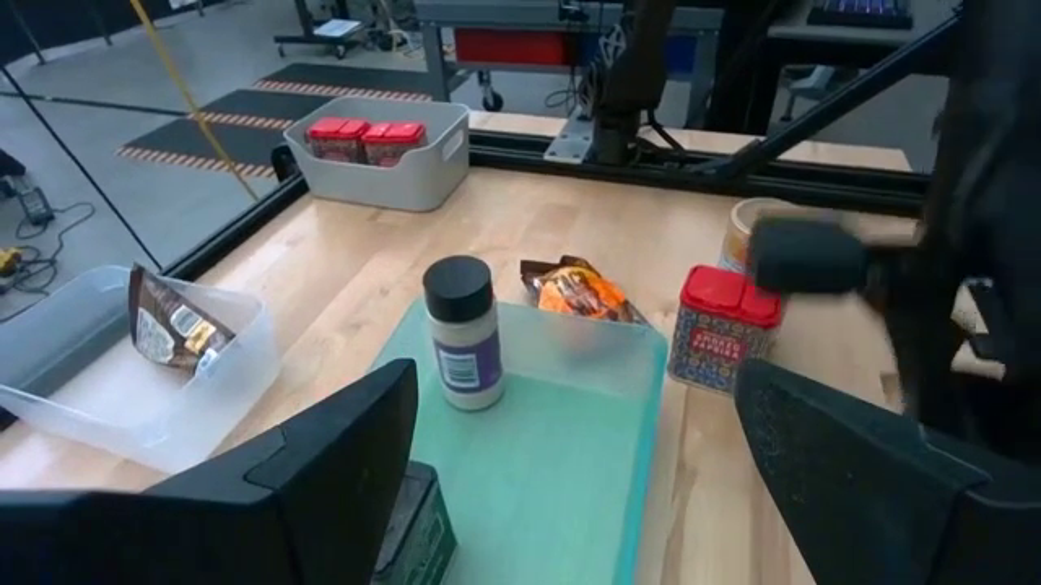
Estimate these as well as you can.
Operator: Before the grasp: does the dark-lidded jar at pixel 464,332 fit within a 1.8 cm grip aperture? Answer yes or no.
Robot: No
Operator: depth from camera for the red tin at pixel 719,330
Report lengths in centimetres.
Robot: The red tin at pixel 719,330 sits about 36.3 cm away.
